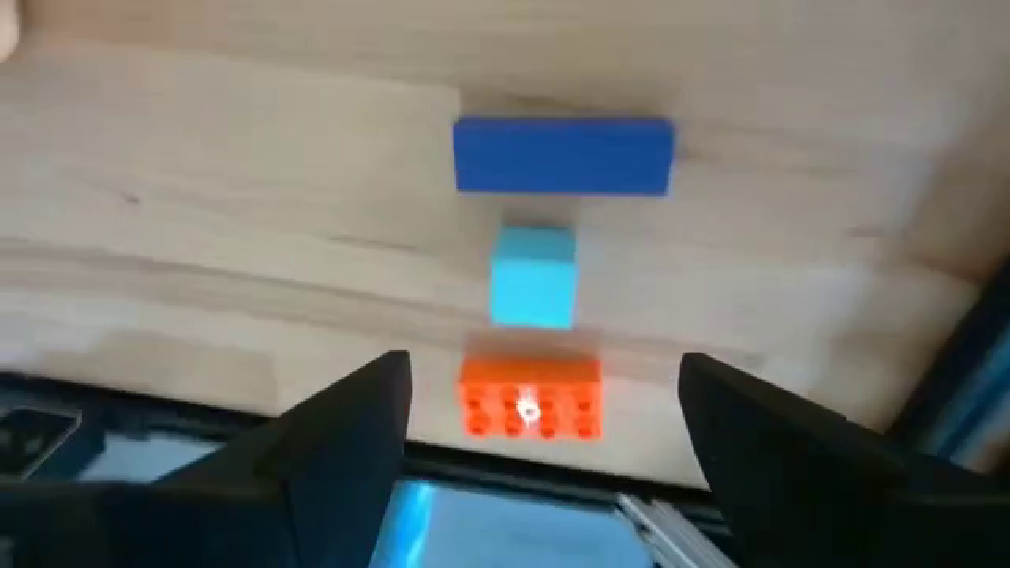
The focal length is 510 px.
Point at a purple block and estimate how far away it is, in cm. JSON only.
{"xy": [564, 155], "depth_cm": 17.5}
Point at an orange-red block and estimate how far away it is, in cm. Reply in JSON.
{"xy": [527, 393], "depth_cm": 22.8}
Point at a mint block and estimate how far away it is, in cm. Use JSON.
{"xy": [534, 276], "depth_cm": 18.7}
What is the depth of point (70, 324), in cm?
28.7
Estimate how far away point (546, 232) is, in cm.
20.5
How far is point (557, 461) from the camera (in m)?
0.275
